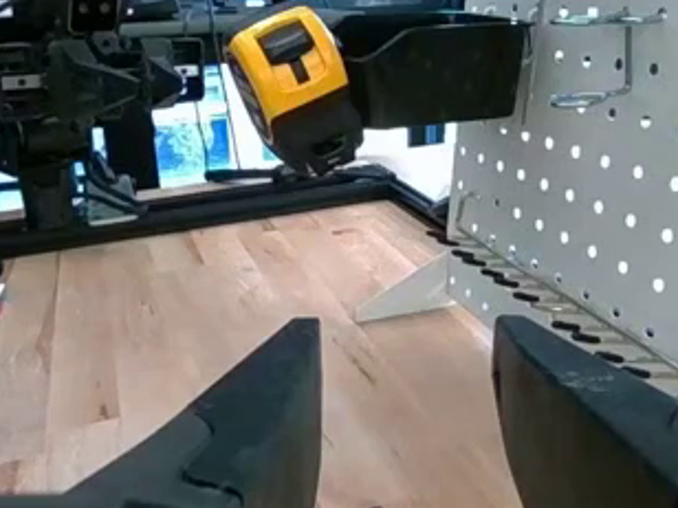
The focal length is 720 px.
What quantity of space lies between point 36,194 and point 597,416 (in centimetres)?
72.3

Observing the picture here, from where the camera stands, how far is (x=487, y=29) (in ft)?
1.252

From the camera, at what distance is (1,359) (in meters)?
0.517

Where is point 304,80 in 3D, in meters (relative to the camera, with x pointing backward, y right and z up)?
(-0.362, -0.017, 0.089)

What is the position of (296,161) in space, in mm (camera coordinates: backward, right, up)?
(-379, -23, 49)

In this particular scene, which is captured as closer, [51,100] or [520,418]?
[520,418]

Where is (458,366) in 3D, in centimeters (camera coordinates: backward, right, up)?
(-47.4, 7.9, -7.4)

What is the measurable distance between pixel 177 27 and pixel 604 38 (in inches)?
14.93

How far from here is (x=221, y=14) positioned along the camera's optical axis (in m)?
0.651

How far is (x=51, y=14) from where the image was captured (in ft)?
1.916

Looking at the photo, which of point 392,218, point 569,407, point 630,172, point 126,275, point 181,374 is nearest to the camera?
point 569,407

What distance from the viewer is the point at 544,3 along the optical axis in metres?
0.397

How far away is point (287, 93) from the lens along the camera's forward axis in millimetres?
361

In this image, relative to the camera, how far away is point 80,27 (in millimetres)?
568

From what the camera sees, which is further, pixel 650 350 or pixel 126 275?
pixel 126 275

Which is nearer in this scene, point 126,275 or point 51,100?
point 51,100

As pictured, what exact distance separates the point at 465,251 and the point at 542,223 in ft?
0.243

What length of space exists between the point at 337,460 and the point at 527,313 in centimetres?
15.1

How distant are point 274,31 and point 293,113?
0.044 meters

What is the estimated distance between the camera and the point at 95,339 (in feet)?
1.764

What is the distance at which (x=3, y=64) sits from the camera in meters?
0.525

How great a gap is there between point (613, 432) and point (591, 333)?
339 mm

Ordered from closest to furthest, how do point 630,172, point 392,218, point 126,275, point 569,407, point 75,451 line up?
1. point 569,407
2. point 630,172
3. point 75,451
4. point 126,275
5. point 392,218
